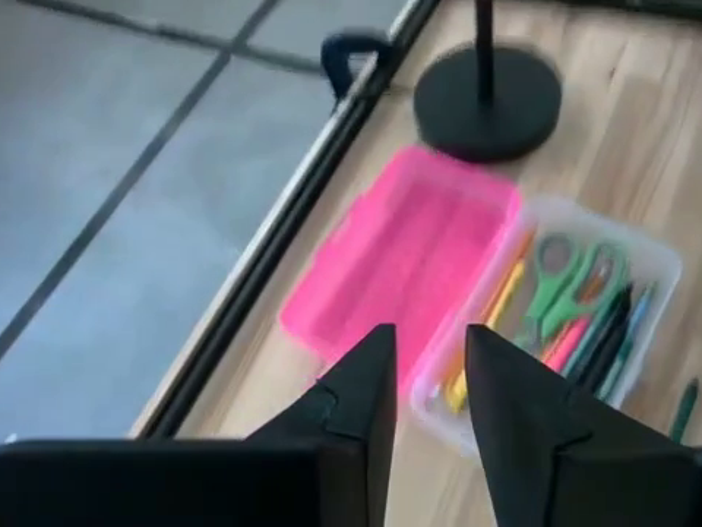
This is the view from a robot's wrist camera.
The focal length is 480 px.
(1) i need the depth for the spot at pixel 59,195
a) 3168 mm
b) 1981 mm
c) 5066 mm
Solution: b
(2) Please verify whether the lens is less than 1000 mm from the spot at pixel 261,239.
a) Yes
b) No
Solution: a
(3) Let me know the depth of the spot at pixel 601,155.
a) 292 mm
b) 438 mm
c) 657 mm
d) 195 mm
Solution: b
